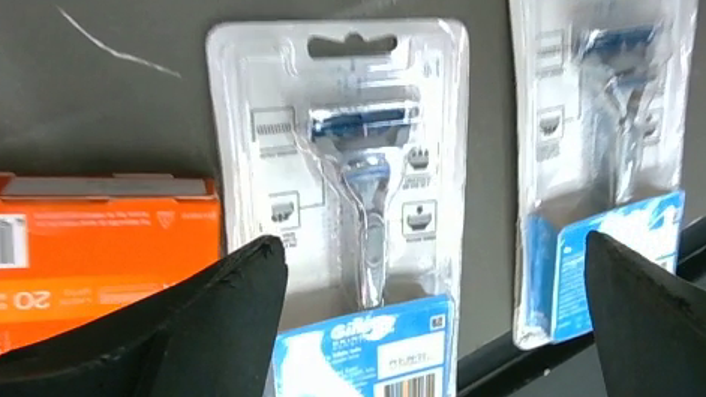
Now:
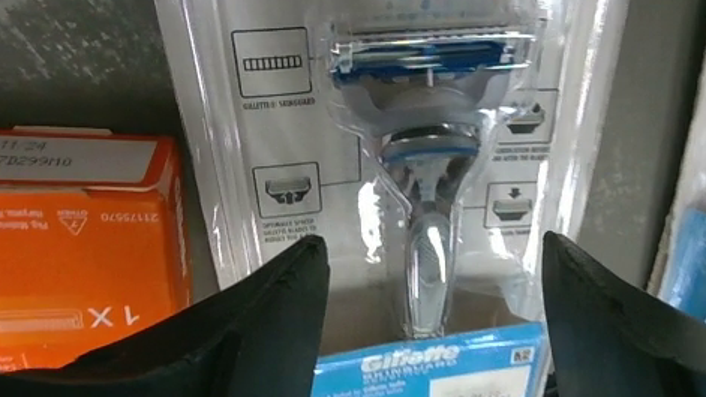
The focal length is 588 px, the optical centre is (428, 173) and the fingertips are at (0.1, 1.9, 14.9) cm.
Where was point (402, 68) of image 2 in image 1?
[349, 124]
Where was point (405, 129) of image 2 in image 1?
[353, 161]
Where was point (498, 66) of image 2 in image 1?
[402, 122]
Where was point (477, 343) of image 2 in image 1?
[407, 312]
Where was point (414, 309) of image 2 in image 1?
[363, 288]
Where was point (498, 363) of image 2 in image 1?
[422, 329]
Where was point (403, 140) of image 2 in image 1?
[353, 168]
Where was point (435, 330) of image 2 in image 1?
[378, 301]
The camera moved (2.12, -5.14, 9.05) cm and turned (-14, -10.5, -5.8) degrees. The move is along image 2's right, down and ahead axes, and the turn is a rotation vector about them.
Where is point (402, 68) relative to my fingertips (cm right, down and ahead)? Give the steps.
Match in image 1: (349, 124)
Lens distortion: small
Without the rotation = (349, 124) rotated by (14, 10.5, 5.8) degrees = (469, -29)
Disparity in y = -29 - 68 = -97 px
Pixels from centre = -29 - 173 = -202 px
Depth = (focal length × move down - pixels from centre × move ahead) / disparity = (588 × (-5.14) - (-202) × 9.05) / (-97) = (-3022.32 - (-1828.1)) / (-97) = -1194.22 / (-97) = 12.3 cm
Right of the camera = (x - centre x) × depth / focal length = (402 - 428) × 12.3 / 588 = -0.5 cm
Down from the camera = (y - centre y) × depth / focal length = (68 - 173) × 12.3 / 588 = -2.2 cm
Offset = (right, down, depth) - fingertips = (-0.5, -2.2, 12.3) - (0.1, 1.9, 14.9) = (-0.6, -4.1, -2.6) cm
Between the fingers? no
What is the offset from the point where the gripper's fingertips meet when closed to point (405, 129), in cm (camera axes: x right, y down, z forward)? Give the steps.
Match in image 1: (353, 161)
Lens distortion: small
Without the rotation = (353, 161) rotated by (14, 10.5, 5.8) degrees = (470, 12)
Disparity in y = 12 - 129 = -117 px
Pixels from centre = 12 - 173 = -161 px
Depth = (focal length × move down - pixels from centre × move ahead) / disparity = (588 × (-5.14) - (-161) × 9.05) / (-117) = (-3022.32 - (-1457.05)) / (-117) = -1565.27 / (-117) = 13.4 cm
Right of the camera = (x - centre x) × depth / focal length = (405 - 428) × 13.4 / 588 = -0.5 cm
Down from the camera = (y - centre y) × depth / focal length = (129 - 173) × 13.4 / 588 = -1.0 cm
Offset = (right, down, depth) - fingertips = (-0.5, -1.0, 13.4) - (0.1, 1.9, 14.9) = (-0.6, -2.9, -1.5) cm
Between the fingers? no
